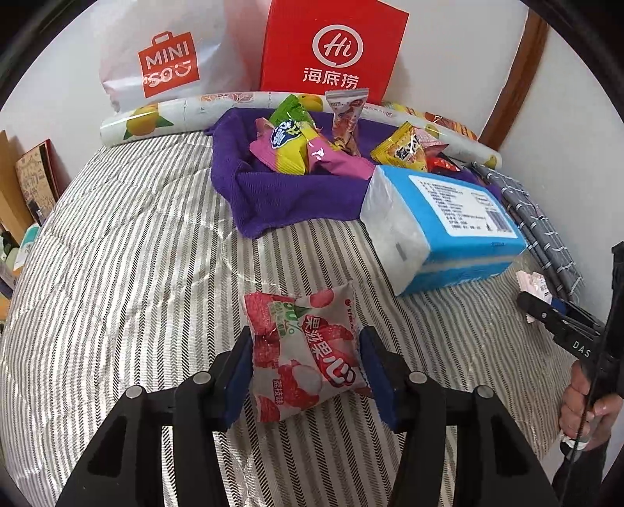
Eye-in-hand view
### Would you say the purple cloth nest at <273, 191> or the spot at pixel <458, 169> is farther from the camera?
The spot at pixel <458, 169>

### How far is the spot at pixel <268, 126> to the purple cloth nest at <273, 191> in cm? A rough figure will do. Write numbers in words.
Eleven centimetres

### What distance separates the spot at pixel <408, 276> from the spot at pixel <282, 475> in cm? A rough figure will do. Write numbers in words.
Fourteen centimetres

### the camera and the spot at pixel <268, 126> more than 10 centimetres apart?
Yes

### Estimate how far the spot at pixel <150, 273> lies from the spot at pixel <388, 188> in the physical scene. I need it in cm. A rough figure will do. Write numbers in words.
Eighteen centimetres

